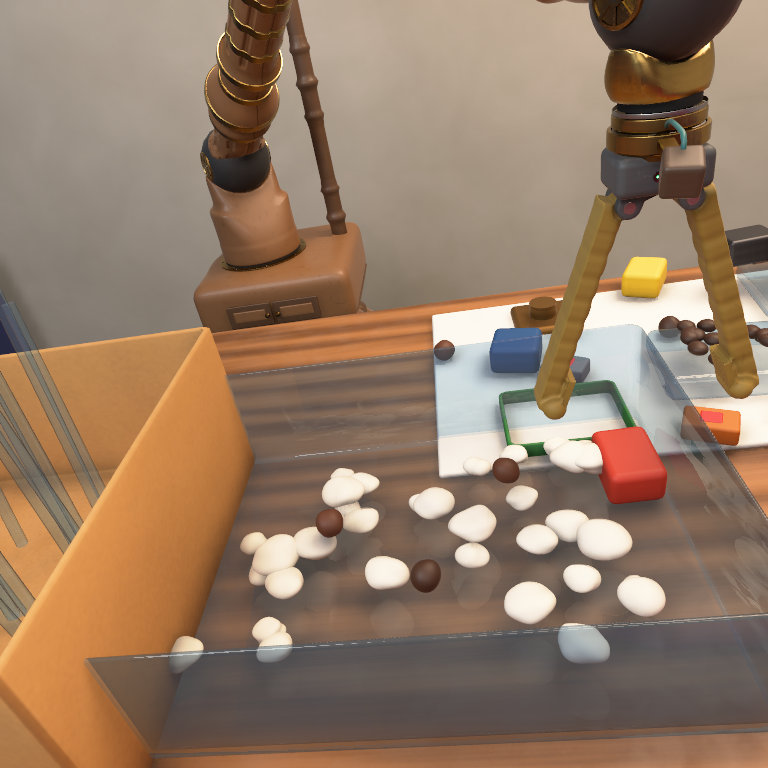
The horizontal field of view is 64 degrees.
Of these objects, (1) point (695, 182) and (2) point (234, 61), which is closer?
(1) point (695, 182)

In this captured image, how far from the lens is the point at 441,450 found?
2.365ft

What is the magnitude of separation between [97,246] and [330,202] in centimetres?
118.4

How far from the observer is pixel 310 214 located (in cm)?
212.9

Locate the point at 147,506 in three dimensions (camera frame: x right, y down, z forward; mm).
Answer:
(-196, 101, 510)

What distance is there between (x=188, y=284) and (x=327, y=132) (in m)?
0.767

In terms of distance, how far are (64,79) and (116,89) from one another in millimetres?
162

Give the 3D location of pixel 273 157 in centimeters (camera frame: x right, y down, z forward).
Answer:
(-36.4, -74.7, 203.1)

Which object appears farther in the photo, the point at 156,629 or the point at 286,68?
the point at 286,68

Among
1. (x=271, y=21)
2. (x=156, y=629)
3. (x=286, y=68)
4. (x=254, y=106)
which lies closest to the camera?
(x=156, y=629)

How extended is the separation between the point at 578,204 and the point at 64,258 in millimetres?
1841

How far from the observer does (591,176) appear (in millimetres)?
2019

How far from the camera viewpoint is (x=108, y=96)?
6.407 feet

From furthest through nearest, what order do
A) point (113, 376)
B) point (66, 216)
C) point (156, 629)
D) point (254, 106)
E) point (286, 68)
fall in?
point (66, 216)
point (286, 68)
point (254, 106)
point (113, 376)
point (156, 629)

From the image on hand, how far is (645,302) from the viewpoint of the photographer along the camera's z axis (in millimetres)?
932

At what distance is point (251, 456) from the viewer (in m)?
0.762

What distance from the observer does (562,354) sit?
0.534m

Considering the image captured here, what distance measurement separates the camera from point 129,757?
44.5cm

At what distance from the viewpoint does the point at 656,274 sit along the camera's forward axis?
91.7 cm

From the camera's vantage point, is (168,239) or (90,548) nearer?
(90,548)

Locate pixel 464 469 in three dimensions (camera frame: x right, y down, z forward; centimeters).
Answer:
(8.6, 9.2, 66.1)

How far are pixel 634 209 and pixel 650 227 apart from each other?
1.838 m

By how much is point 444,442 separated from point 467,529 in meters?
0.177
